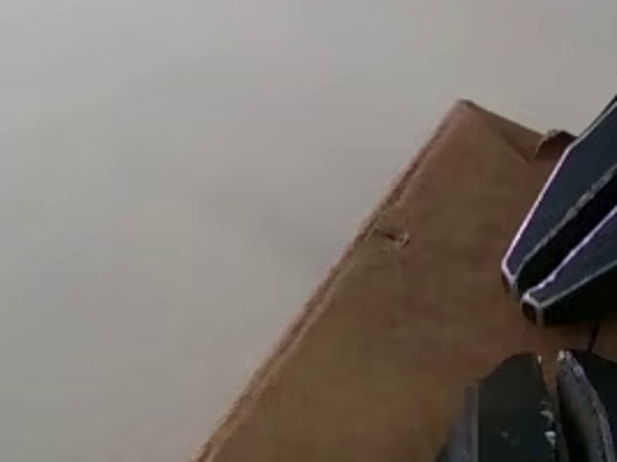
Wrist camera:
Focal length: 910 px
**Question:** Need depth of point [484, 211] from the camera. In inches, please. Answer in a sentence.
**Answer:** Along the camera's viewing axis, point [484, 211] is 4.9 inches out.

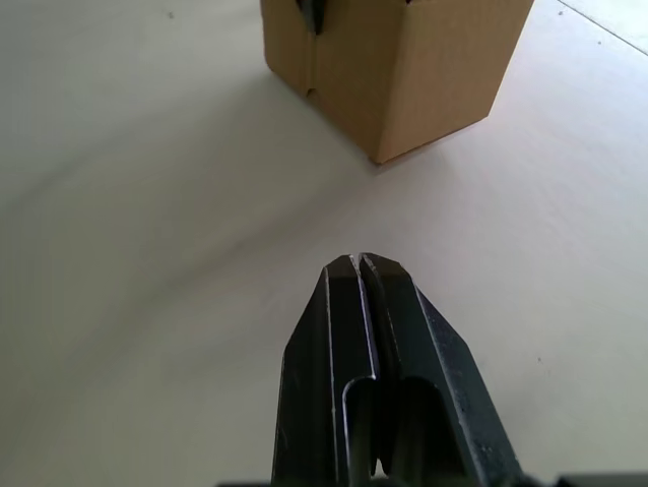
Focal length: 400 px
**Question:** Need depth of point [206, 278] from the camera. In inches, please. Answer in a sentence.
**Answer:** Along the camera's viewing axis, point [206, 278] is 6.3 inches out.

